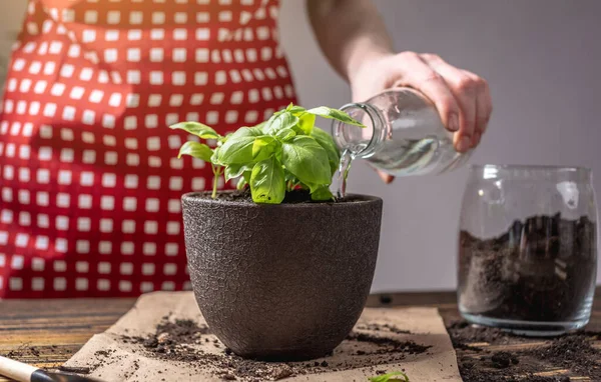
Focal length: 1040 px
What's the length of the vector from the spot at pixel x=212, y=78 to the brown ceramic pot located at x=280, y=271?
around 0.486 m
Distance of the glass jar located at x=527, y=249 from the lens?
around 0.868 m
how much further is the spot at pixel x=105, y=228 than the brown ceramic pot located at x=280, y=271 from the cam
around 0.412 m
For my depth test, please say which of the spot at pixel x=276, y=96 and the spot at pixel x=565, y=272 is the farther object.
the spot at pixel x=276, y=96
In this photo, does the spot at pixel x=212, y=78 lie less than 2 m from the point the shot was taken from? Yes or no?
yes
